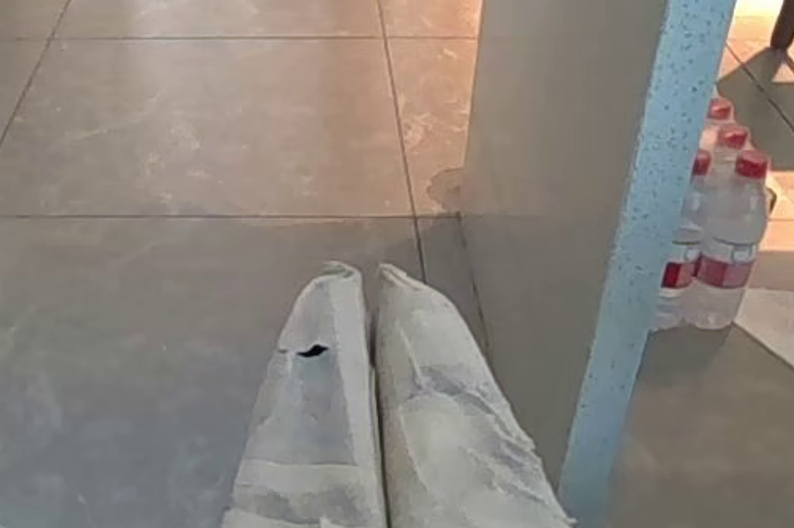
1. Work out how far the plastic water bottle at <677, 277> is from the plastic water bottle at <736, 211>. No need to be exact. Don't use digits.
Ninety-three millimetres
